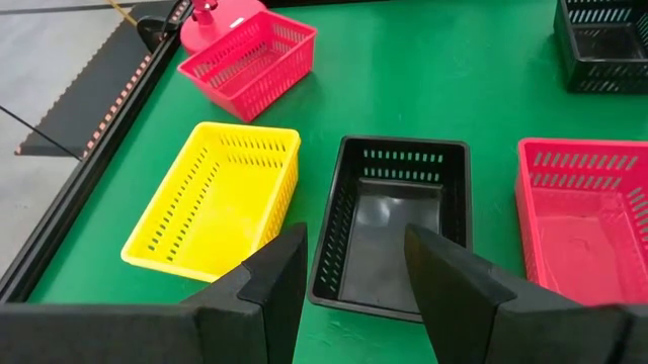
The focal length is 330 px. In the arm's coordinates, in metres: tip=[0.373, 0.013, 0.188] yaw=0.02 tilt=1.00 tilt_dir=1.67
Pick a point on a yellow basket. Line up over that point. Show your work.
Yellow basket: at (219, 197)
Spot straight below the gripper: (369, 350)
Offset right in the picture ≈ -0.147 m
Offset up in the picture ≈ 0.148 m
Picture right, in the arm's axes = (cos(yaw), sin(yaw)) = (cos(0.02), sin(0.02)) = (1.000, 0.020)
Picture up, in the arm's axes = (-sin(yaw), cos(yaw)) = (-0.020, 1.000)
Move = offset right · picture right + offset up · picture up = -0.147 · (1.000, 0.020) + 0.148 · (-0.020, 1.000) = (-0.150, 0.145) m
Target = tip + move = (0.373, 0.013) + (-0.150, 0.145) = (0.223, 0.158) m
Distance to move = √((-0.150)² + 0.145²) = 0.209 m
Lined up already (within 0.02 m)? 0.209 ≥ 0.02, so no
